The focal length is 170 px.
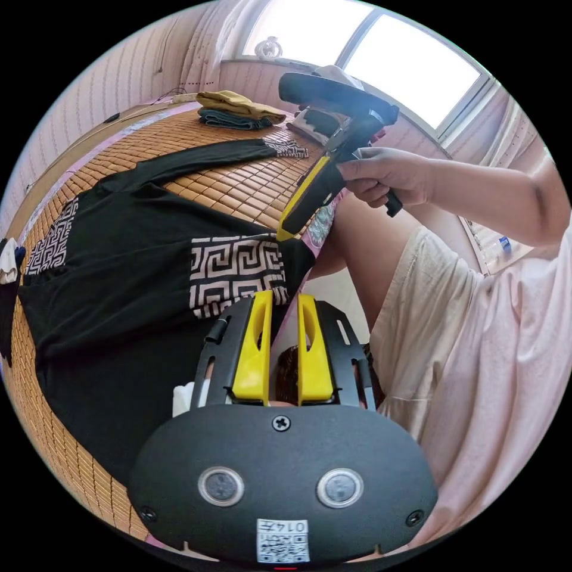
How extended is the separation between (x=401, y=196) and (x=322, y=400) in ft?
0.699

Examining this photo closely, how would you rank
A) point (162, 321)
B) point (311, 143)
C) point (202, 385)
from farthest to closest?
1. point (311, 143)
2. point (162, 321)
3. point (202, 385)

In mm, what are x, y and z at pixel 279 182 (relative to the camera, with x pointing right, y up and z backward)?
(-21, 245, -330)

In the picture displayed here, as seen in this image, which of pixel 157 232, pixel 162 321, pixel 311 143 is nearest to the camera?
pixel 162 321

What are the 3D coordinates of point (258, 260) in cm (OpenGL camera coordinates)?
(-4.3, 4.3, -22.7)

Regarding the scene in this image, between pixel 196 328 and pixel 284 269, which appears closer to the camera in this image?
pixel 196 328

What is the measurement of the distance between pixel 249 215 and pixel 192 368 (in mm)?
247

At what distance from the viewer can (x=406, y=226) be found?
23.8 cm

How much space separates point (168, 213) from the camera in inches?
8.74

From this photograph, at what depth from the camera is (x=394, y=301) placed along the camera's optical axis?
21.8cm

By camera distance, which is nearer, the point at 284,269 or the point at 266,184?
the point at 284,269

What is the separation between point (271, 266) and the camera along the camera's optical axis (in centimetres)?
22.9

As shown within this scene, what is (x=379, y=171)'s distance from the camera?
123mm

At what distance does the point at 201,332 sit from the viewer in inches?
7.07

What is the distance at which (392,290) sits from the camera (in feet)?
0.732

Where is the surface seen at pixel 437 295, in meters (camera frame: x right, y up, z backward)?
(0.195, -0.005, -0.169)

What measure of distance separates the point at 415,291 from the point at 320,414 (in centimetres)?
22.4

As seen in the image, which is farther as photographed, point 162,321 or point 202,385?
point 162,321

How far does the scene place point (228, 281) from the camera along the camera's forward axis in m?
0.204

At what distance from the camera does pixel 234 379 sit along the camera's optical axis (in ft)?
0.210

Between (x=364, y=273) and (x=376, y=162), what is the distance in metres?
0.203

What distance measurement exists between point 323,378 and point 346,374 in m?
0.010

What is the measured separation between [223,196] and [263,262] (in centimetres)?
16.5
